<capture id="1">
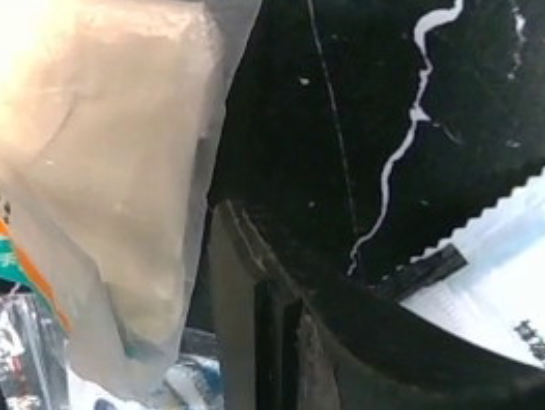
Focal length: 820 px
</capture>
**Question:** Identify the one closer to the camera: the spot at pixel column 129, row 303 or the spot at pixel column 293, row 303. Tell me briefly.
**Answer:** Pretty sure it's the spot at pixel column 293, row 303.

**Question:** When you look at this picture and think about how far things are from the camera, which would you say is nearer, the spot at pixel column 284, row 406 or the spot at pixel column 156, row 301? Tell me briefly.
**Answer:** Going with the spot at pixel column 284, row 406.

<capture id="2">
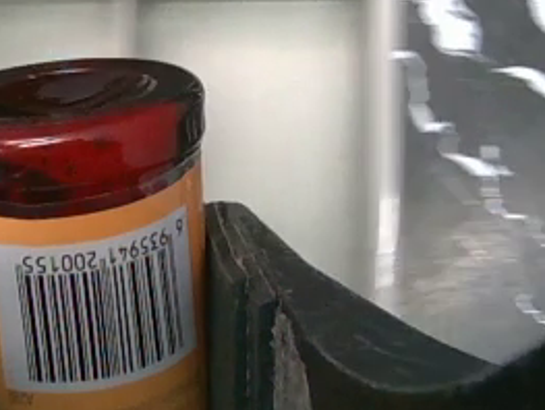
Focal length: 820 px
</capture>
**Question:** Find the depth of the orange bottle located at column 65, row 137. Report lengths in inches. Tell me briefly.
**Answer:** 4.1 inches from the camera.

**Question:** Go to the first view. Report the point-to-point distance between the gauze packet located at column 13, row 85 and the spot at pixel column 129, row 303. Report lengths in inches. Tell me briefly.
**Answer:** Roughly 1.8 inches in a straight line.

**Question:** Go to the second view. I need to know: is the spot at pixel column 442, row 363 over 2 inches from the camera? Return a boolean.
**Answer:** True

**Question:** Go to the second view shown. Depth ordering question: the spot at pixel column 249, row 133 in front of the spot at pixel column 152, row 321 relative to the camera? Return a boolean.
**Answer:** False

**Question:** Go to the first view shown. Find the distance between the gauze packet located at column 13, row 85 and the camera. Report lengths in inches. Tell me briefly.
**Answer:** The depth is 5.5 inches.

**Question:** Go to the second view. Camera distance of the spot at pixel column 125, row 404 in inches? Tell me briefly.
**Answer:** 4.7 inches from the camera.

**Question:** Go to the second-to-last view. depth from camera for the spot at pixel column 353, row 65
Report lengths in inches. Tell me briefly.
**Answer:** Roughly 5.8 inches from the viewpoint.

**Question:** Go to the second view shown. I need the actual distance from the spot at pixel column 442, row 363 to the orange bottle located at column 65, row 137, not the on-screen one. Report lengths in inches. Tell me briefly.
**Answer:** Close to 2.2 inches.

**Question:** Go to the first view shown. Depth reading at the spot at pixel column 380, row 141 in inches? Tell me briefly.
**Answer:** The spot at pixel column 380, row 141 sits about 6.0 inches away.

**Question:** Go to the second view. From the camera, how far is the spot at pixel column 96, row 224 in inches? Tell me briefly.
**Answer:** Maybe 4.3 inches.

